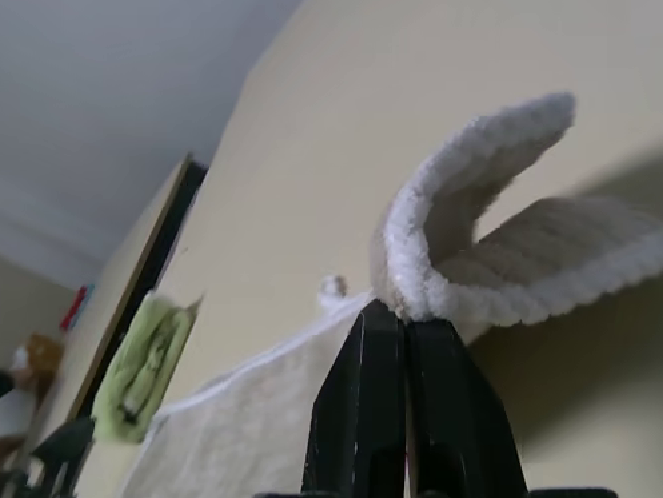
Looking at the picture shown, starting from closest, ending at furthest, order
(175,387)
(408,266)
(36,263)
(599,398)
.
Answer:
1. (408,266)
2. (599,398)
3. (175,387)
4. (36,263)

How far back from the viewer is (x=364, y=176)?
43.7cm

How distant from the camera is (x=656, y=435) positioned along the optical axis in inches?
5.99

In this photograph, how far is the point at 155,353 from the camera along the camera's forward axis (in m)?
0.622

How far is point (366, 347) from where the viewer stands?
103mm

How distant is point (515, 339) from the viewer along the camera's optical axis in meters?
0.216

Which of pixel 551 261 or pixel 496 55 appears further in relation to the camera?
pixel 496 55

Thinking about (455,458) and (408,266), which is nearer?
(455,458)

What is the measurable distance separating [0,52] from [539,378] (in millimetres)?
2153

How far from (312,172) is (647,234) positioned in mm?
440

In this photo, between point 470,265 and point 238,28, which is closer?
point 470,265

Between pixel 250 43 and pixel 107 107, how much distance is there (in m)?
0.652

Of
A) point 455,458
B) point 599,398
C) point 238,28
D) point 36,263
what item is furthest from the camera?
point 36,263

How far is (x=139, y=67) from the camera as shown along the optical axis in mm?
1788

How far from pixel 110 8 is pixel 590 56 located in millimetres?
1719

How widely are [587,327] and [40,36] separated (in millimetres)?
2020

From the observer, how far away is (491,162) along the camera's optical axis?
14.7 centimetres

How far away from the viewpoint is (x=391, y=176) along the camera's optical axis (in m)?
0.394

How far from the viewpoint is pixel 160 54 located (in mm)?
1736

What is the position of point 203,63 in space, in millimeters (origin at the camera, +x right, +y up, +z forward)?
(-418, 606, 1735)

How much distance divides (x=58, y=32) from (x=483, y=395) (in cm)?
201.5

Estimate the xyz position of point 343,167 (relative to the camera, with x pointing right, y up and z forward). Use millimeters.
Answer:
(11, 76, 490)

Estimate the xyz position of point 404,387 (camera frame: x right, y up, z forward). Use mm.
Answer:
(14, -26, 95)
